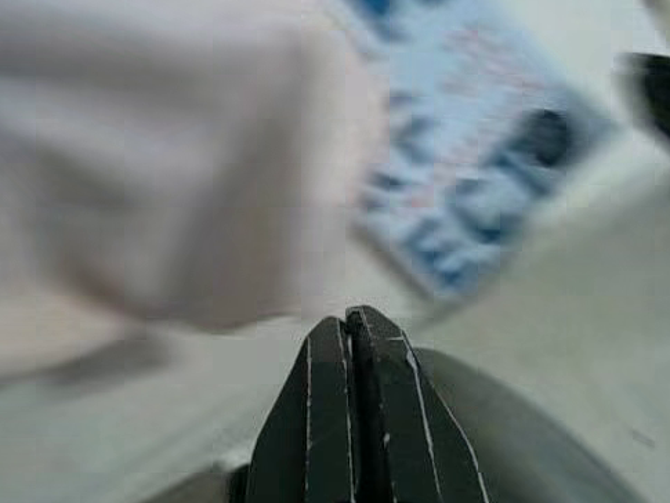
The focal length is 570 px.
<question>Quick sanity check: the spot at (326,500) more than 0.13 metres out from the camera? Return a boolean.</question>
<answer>False</answer>
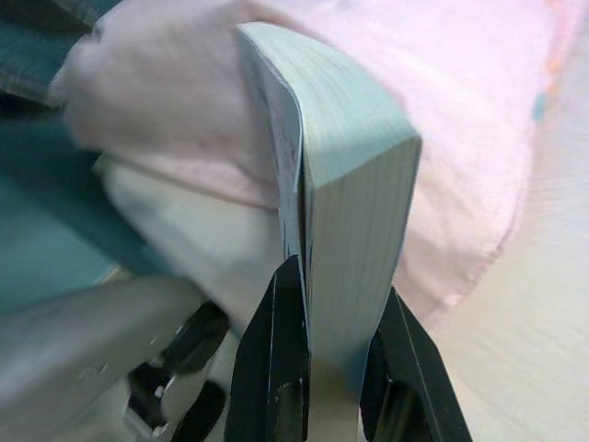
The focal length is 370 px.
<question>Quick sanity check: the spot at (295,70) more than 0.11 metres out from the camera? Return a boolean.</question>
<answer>False</answer>
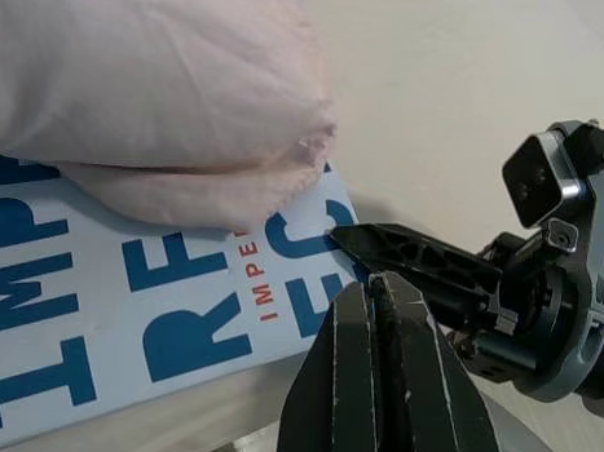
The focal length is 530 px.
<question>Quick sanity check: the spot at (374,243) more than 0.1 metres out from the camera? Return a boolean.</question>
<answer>True</answer>
